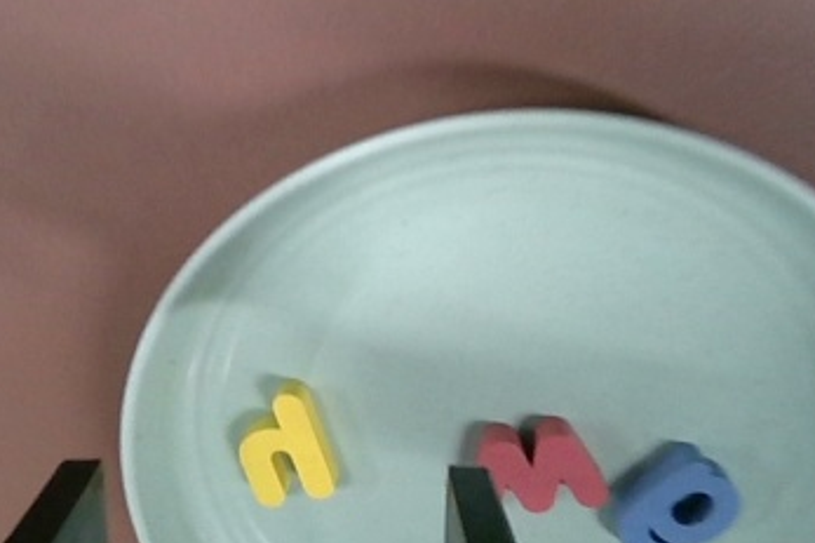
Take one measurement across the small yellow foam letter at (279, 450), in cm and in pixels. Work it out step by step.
True span ~ 2.4 cm
Edge pixels: (243, 464), (325, 433)
Span in pixels = sqrt((325 - 243)**2 + (464 - 433)**2) = 88 px
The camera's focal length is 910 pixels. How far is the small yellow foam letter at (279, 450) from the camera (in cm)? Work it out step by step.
Depth = focal length * true span / span in pixels = 910 * 2.4 / 88 = 24.8 cm
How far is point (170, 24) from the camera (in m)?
0.218
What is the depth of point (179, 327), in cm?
22.4
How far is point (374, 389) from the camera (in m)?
0.243
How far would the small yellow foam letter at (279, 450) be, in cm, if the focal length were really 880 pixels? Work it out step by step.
Depth = focal length * true span / span in pixels = 880 * 2.4 / 88 = 24.0 cm
